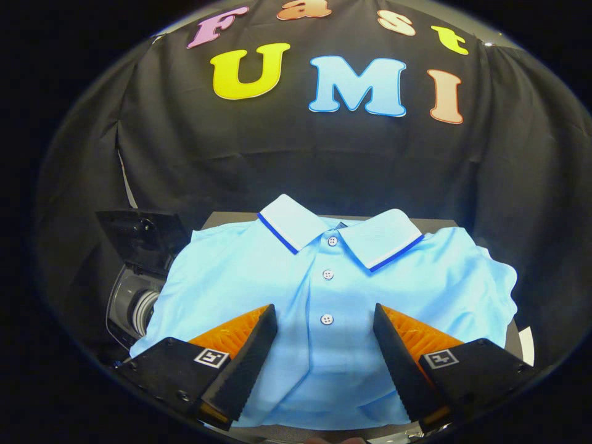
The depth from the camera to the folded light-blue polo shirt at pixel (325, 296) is 15 cm.
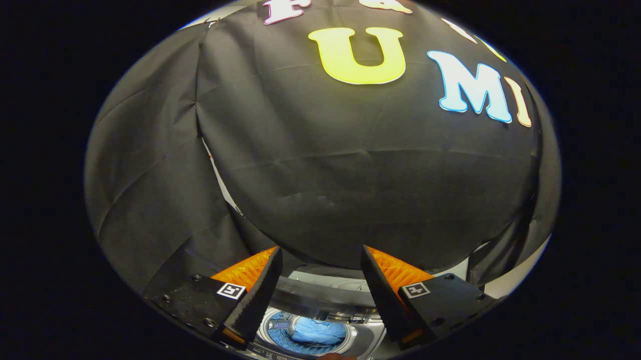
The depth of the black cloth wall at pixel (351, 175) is 60 cm.
